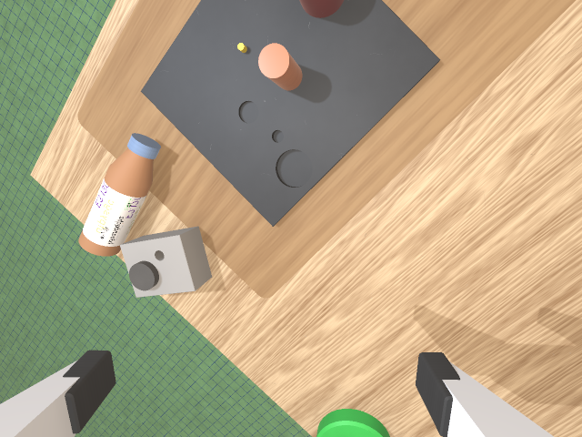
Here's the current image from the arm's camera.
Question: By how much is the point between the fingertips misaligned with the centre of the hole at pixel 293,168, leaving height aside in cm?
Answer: 6.6 cm

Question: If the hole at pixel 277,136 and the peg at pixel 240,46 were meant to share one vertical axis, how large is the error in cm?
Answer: 8.9 cm

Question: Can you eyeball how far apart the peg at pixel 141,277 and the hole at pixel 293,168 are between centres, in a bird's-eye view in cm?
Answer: 20.0 cm

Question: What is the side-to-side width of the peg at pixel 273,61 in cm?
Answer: 2.6 cm

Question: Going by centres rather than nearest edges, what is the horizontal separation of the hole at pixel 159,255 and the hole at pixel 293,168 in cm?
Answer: 17.1 cm

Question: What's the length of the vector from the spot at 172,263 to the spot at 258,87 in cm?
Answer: 20.5 cm

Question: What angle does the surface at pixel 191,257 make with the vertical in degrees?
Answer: 0°

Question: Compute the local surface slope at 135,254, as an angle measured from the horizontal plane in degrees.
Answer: 0°

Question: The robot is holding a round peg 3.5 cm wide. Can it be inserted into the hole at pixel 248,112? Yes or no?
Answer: No

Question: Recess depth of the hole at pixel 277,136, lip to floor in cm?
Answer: 0.7 cm

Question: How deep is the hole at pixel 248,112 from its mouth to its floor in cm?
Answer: 0.4 cm

